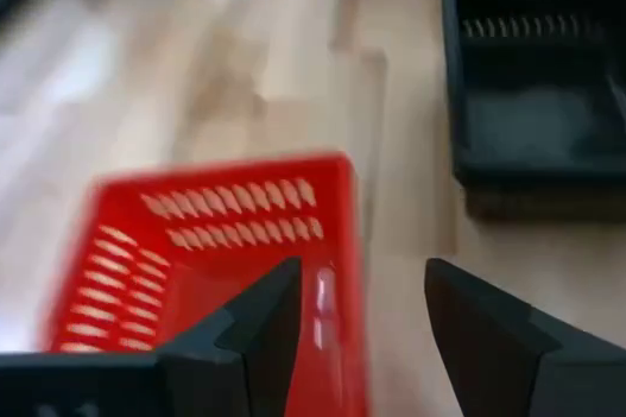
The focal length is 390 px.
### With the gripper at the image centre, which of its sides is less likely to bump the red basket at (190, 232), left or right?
right

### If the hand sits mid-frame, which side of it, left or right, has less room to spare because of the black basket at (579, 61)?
right

